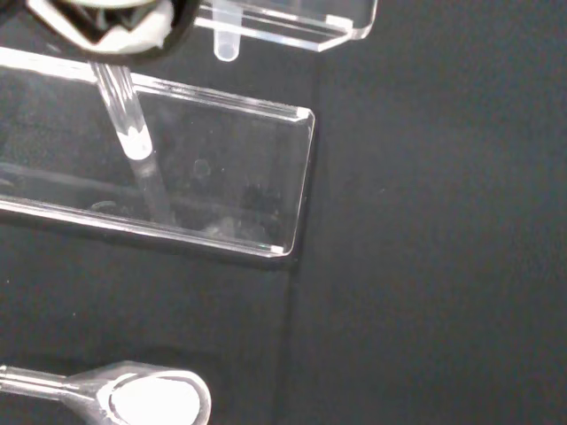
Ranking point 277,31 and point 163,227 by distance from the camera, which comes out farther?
Point 163,227
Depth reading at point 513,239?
13.0 inches
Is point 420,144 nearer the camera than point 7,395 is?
No
